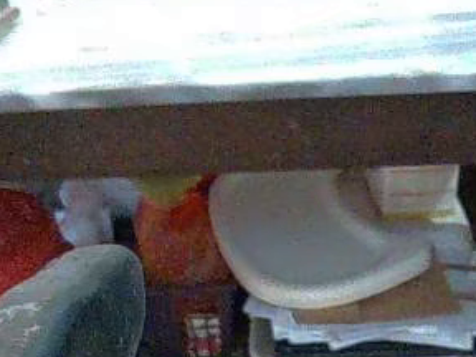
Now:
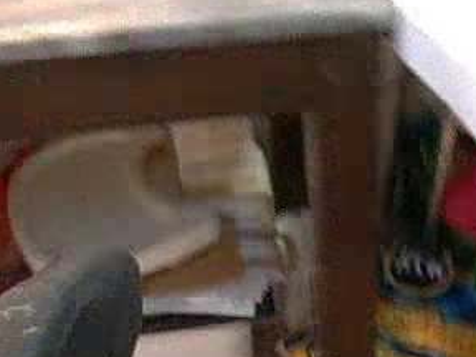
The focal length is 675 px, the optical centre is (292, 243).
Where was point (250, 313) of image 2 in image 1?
[468, 346]
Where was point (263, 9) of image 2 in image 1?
out of view
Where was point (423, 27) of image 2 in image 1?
out of view
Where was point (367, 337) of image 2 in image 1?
out of view
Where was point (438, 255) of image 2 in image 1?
out of view
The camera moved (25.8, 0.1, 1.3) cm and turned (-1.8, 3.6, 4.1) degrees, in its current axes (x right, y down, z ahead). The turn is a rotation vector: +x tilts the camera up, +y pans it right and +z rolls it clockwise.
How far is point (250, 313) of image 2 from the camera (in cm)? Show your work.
Same point in image 1: (468, 346)
Lens distortion: small
Without the rotation = (468, 346) rotated by (1.8, -3.6, -4.1) degrees = (429, 312)
Parallax in x = 429 - 250 = 179 px
Pixels from centre = 429 - 292 = 137 px
Depth = (focal length * move right - pixels from centre * move ahead) / parallax = (675 * 25.8 - 137 * 1.3) / 179 = (17415 - 178.1) / 179 = 17236.9 / 179 = 96.3 cm
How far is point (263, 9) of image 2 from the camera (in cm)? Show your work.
Same point in image 1: out of view, so can't triangulate
Depth: about 53.7 cm
